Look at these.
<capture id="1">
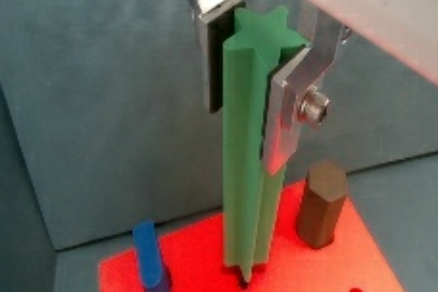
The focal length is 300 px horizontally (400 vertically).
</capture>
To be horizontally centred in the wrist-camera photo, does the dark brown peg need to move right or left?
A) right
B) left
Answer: B) left
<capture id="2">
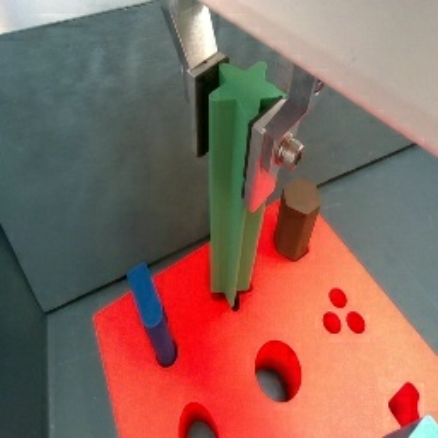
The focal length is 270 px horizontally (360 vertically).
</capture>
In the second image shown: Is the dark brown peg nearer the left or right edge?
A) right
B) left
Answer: A) right
